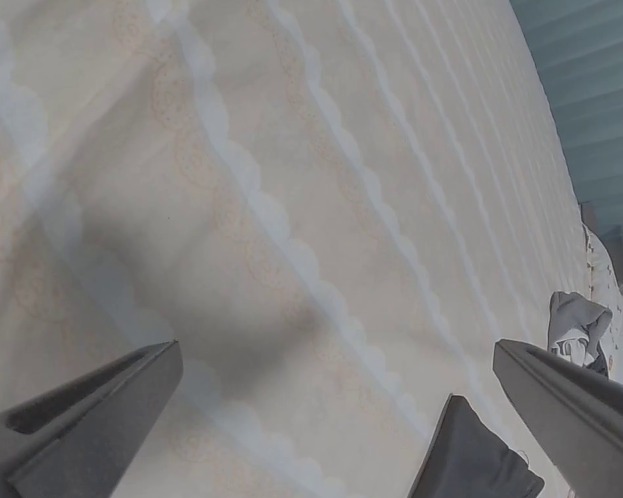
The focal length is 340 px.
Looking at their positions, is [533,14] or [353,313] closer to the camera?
[353,313]

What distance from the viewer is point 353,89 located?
0.213m

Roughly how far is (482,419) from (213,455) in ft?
0.995

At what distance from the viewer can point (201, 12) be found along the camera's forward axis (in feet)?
0.438

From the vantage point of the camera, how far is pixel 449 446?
25.2 cm

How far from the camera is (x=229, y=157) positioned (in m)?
0.151

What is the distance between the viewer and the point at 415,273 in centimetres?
24.9

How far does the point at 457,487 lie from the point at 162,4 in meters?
0.399

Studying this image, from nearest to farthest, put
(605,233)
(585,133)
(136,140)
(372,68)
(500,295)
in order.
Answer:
(136,140) → (372,68) → (500,295) → (585,133) → (605,233)

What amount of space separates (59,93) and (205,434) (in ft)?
0.476

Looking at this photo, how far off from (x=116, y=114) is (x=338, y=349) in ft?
0.518

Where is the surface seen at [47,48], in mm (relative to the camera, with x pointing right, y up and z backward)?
(-102, 70, -95)

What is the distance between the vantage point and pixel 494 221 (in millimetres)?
377

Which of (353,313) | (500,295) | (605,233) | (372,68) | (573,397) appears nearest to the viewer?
(573,397)

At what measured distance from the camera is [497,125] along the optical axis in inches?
17.09

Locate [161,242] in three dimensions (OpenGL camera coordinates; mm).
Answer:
(-59, 1, -128)

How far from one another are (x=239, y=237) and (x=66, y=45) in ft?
0.357

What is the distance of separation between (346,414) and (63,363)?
0.487ft

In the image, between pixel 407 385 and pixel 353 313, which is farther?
pixel 407 385

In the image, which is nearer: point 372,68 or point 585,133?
point 372,68

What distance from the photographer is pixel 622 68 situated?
3.005ft

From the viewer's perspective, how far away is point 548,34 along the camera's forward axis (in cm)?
100.9

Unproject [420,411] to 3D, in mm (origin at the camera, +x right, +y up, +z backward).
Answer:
(80, -126, -245)
